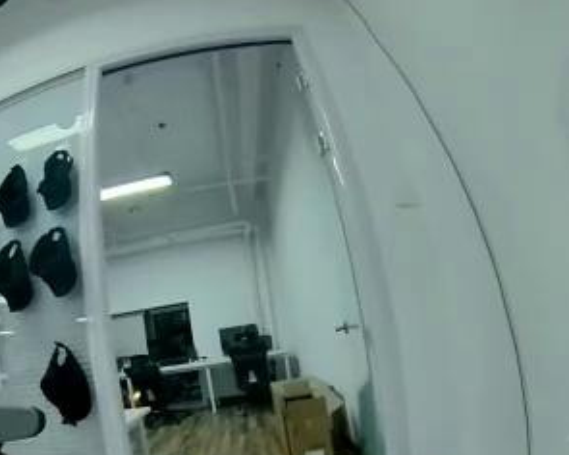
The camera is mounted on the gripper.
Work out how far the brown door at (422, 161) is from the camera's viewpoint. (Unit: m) Not in the image.
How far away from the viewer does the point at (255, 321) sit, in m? 3.9
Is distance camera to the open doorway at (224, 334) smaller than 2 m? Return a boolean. False
